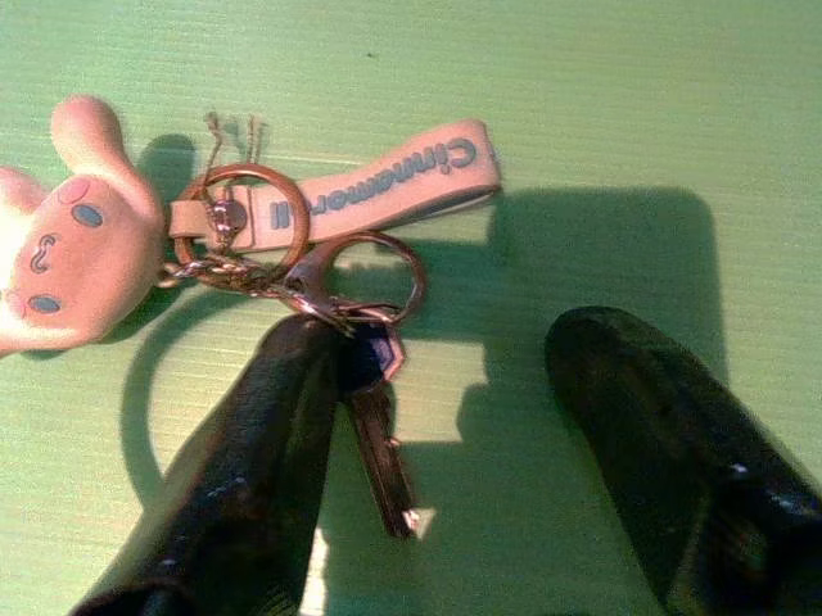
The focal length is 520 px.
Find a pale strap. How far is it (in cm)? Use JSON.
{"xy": [443, 170], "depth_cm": 10.0}
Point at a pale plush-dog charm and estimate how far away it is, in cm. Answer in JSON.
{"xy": [81, 244], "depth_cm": 8.8}
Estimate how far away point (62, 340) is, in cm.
8.8
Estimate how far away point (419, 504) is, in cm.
10.3
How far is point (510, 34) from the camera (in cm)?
12.0
